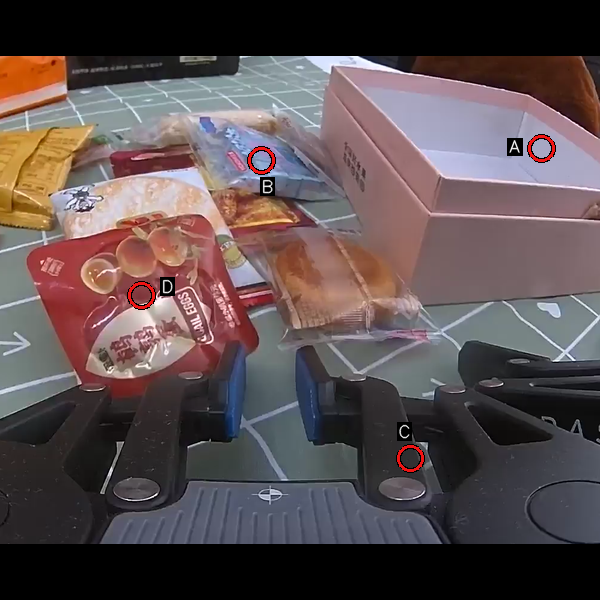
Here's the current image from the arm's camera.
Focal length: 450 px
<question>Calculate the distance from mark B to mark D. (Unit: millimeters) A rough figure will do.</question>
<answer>131 mm</answer>
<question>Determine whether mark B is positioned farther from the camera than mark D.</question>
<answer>yes</answer>
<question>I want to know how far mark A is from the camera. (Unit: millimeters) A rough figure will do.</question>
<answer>351 mm</answer>
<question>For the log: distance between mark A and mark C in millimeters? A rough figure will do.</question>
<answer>380 mm</answer>
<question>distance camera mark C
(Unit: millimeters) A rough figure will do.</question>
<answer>72 mm</answer>
